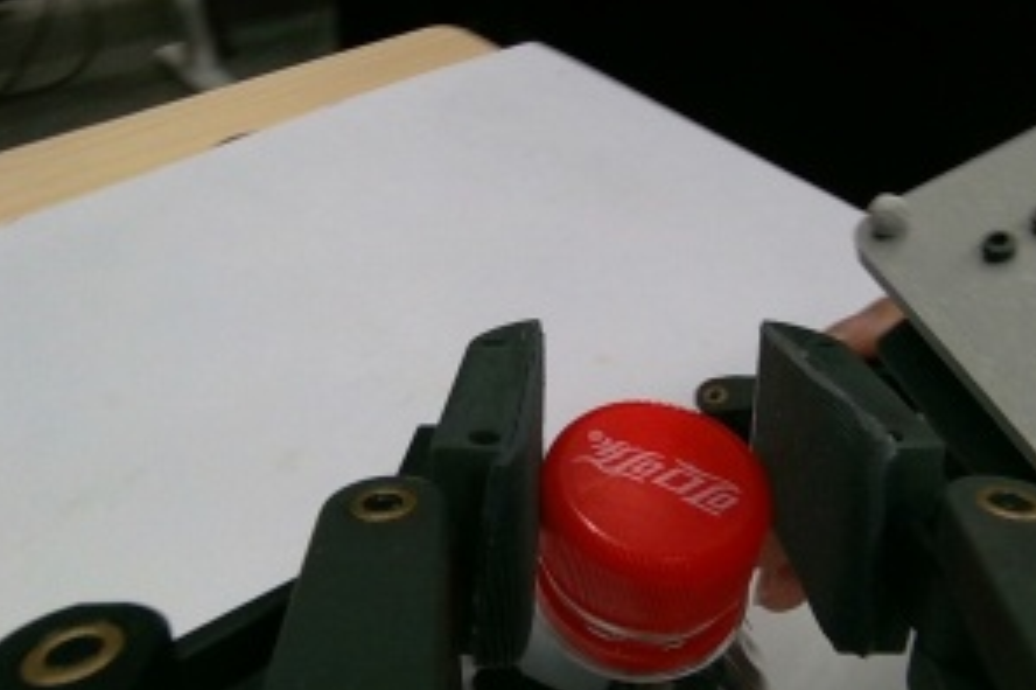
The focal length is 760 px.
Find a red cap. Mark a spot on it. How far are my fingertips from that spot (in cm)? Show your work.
Where the fingertips would meet: pixel (663, 432), depth ≈ 11.4 cm
Red cap: pixel (652, 478), depth ≈ 9.8 cm
Forward = object depth - fingertip depth = 9.8 - 11.4 = -1.6 cm
Right of the fingertips ≈ -0.3 cm
Down from the fingertips ≈ 0.5 cm
Straight-line distance = √(forward² + right² + down²) = √((-1.6)² + (-0.3)² + 0.5²) = 1.7 cm
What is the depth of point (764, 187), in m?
0.525
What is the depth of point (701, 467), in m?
0.100
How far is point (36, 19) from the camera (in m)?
1.682
